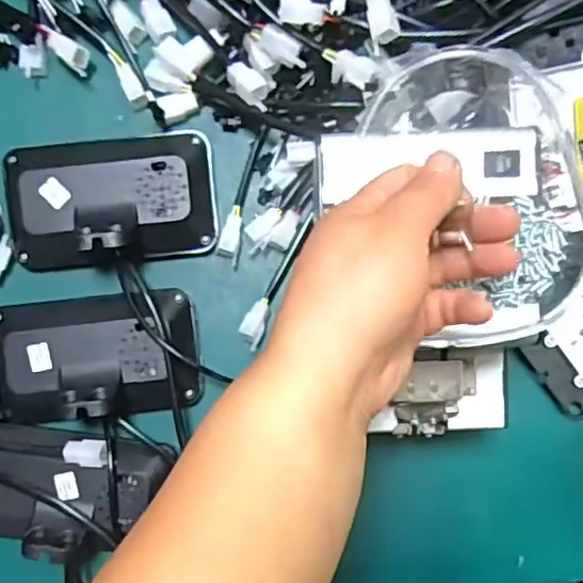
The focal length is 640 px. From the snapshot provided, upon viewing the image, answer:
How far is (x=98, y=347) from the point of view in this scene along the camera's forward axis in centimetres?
48.3

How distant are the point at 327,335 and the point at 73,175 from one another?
0.32 meters

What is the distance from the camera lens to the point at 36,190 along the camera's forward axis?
1.611ft

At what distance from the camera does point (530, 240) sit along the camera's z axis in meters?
0.36

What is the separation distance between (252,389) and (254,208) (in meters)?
0.28

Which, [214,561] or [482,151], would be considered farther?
[482,151]

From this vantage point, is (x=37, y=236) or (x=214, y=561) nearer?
(x=214, y=561)

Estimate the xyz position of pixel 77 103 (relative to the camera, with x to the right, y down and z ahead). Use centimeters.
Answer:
(-17.1, -14.5, 54.0)

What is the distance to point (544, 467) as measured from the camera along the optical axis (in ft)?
1.60

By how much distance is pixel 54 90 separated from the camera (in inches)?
21.15

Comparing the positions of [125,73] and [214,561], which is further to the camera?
[125,73]

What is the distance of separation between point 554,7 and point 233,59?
22.6cm

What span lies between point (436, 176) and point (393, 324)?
69 millimetres

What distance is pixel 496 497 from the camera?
0.49 meters

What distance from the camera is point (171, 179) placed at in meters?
0.49

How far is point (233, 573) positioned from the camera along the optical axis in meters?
0.23

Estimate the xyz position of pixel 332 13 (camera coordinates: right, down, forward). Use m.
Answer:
(0.027, -0.180, 0.460)

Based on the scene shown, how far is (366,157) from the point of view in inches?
14.78

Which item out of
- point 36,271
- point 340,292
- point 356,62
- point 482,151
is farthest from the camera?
point 36,271

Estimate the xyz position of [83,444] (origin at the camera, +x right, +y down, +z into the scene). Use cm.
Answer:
(-15.8, 11.8, 47.1)

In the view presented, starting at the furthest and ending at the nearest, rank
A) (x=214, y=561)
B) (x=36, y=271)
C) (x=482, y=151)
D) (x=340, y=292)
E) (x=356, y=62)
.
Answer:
(x=36, y=271)
(x=356, y=62)
(x=482, y=151)
(x=340, y=292)
(x=214, y=561)

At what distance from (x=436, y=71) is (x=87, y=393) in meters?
0.34

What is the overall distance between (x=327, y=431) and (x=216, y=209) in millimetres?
301
